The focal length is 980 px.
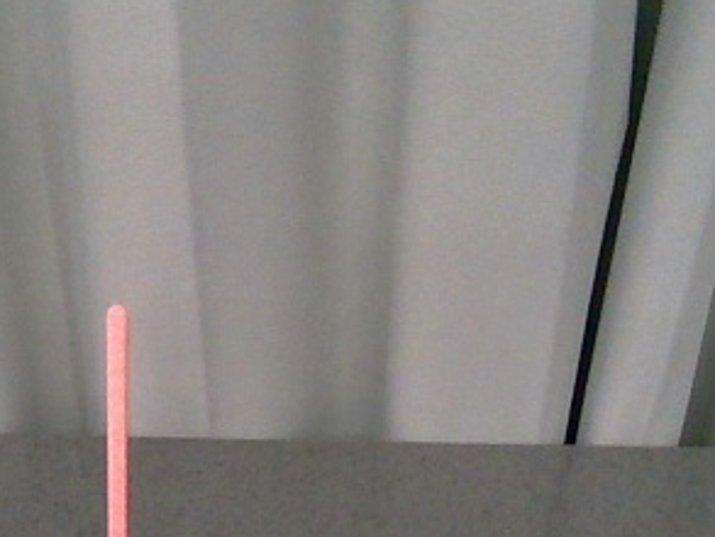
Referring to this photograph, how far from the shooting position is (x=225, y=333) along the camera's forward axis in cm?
60.9

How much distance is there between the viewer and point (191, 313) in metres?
0.598

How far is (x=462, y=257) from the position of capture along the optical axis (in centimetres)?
59.9

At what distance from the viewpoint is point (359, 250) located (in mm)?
613

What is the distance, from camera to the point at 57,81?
0.551 metres

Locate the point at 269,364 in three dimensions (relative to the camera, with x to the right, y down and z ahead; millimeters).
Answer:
(-57, 62, 627)

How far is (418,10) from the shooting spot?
542 millimetres

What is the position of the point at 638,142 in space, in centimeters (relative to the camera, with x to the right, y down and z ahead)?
(15.9, -7.0, 59.8)

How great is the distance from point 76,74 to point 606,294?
34.8 centimetres

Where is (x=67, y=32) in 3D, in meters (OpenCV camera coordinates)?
(-0.159, -0.128, 0.533)

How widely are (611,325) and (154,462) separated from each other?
302mm

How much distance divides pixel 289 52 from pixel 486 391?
0.248 meters

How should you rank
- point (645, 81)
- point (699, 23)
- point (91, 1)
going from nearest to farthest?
point (91, 1) → point (699, 23) → point (645, 81)

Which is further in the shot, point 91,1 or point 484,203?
point 484,203

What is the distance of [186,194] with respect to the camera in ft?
1.851

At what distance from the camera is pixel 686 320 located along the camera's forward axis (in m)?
0.631

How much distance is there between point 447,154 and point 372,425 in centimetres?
19.6

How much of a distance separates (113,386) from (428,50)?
305mm

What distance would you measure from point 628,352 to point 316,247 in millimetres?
209

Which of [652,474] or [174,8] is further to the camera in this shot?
[652,474]

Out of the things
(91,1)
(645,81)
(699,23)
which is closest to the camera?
(91,1)

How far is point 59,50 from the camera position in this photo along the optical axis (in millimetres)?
541

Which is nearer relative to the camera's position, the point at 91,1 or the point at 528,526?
the point at 91,1
